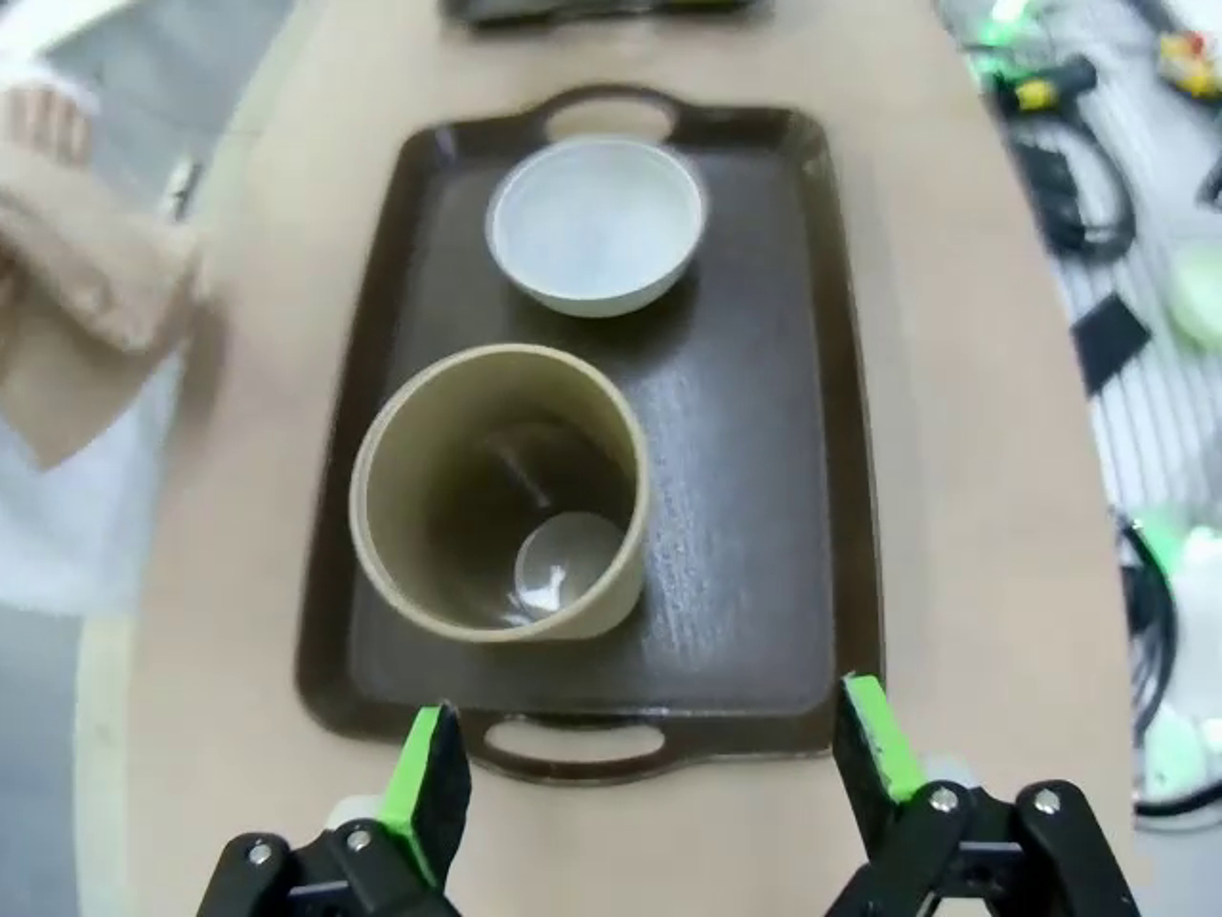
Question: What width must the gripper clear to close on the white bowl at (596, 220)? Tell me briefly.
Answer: A grasp on the white bowl at (596, 220) requires a jaw opening of about 0.116 m.

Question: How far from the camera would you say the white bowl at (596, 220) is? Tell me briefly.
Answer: The range from the camera to the white bowl at (596, 220) is 0.399 m.

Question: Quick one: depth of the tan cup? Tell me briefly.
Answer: Looking through the camera, the tan cup is about 0.276 m away.

